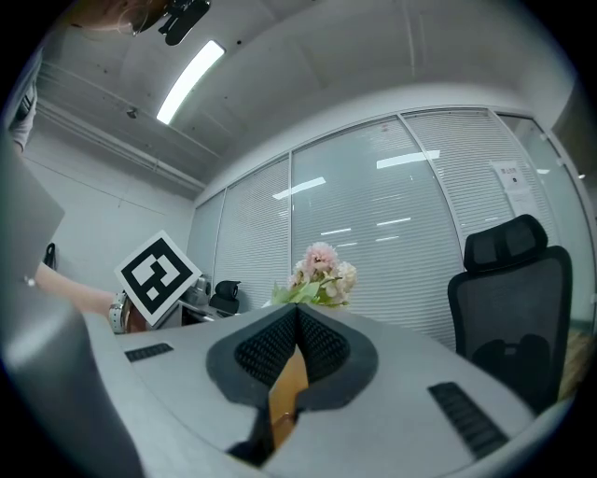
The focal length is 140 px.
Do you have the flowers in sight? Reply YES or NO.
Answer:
YES
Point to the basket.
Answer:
I can't tell, because I don't see any basket.
